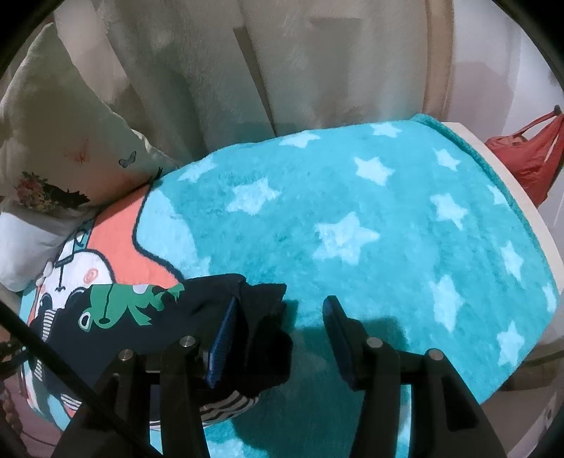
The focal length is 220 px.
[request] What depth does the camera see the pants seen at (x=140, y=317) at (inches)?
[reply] About 6.5 in from the camera.
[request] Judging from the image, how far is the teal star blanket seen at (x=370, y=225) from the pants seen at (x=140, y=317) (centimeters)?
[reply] Close to 23.2 cm.
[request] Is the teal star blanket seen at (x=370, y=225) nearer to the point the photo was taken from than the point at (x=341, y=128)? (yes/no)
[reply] yes
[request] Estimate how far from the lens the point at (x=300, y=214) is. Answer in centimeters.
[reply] It's roughly 21.0 cm from the lens.
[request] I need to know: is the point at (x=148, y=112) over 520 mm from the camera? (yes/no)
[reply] no
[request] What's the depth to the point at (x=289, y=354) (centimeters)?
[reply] About 13.5 cm.
